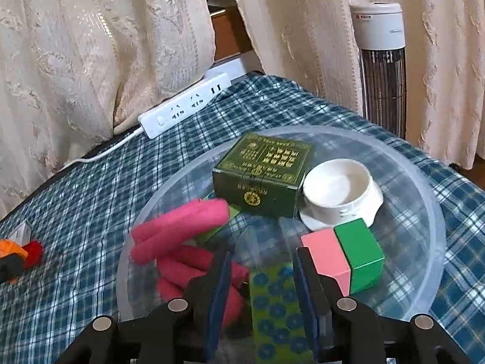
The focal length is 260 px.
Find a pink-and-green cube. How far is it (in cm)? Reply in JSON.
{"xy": [347, 254], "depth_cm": 13.0}
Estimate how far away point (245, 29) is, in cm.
49.4
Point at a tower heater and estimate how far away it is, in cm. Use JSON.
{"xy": [383, 59], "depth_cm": 46.4}
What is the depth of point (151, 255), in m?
0.164
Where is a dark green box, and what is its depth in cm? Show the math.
Position in the image: (262, 169)
Opposite edges: (214, 166), (301, 182)
Span in the image = sqrt((301 - 214)^2 + (182 - 166)^2) = 88 px
Actual span: about 6.6 cm
Distance from the camera = focal length * actual span / span in the image = 260 * 6.6 / 88 = 19.5 cm
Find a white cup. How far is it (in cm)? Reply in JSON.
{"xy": [341, 191], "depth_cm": 19.2}
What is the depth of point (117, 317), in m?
0.167
